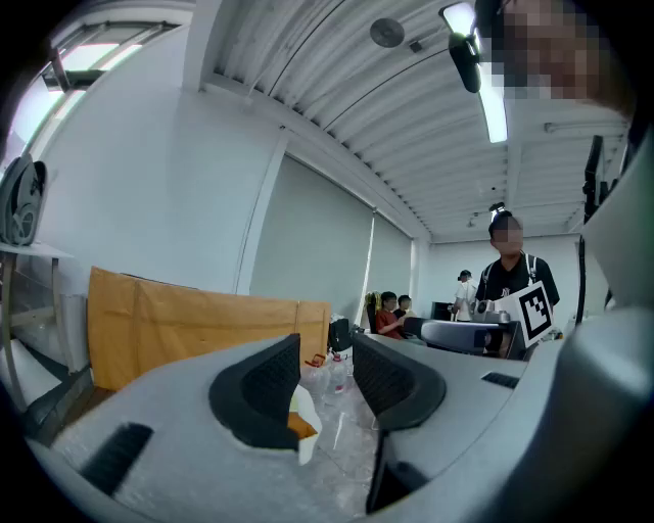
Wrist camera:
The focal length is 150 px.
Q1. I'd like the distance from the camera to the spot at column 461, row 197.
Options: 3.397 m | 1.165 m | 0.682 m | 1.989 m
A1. 1.989 m

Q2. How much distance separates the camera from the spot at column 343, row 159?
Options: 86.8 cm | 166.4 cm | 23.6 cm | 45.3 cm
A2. 166.4 cm

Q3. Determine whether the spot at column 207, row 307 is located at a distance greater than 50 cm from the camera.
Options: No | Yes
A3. Yes

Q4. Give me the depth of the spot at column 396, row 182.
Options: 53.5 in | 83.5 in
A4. 83.5 in

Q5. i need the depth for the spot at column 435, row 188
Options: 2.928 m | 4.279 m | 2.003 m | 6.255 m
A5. 2.003 m

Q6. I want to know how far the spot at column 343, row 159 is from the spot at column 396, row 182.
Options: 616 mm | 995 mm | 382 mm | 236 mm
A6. 995 mm

